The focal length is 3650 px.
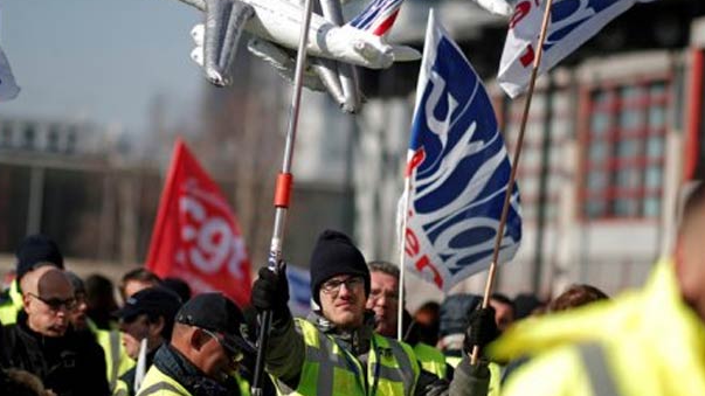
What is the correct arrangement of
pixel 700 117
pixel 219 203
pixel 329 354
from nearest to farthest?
pixel 329 354
pixel 219 203
pixel 700 117

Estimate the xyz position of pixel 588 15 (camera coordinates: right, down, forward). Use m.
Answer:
(1.12, -0.87, 17.33)

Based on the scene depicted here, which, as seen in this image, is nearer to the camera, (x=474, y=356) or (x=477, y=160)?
(x=474, y=356)

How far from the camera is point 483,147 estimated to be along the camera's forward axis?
19.0 meters

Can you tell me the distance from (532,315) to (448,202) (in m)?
1.99

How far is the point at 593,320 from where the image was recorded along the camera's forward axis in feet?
18.8

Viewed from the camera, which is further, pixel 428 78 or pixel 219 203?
pixel 219 203

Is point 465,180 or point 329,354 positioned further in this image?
point 465,180

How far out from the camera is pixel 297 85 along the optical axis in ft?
46.7

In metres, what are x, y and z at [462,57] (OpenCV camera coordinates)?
(0.59, -0.75, 19.47)

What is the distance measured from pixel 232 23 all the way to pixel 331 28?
765 millimetres

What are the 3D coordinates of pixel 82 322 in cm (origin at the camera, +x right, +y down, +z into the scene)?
(-136, 63, 1840)

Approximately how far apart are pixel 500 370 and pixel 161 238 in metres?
11.4

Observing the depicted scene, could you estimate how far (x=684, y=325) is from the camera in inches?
219

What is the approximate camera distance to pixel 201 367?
550 inches

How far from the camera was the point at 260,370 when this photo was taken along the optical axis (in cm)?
1289

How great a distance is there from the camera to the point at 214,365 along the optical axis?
14.1 metres

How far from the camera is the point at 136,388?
1756 centimetres

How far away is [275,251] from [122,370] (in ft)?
21.5

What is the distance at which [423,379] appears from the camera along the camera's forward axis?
46.7 ft

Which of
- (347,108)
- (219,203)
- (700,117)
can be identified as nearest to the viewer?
(347,108)

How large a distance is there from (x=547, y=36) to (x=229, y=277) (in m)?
12.2

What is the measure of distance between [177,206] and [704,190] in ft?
77.8
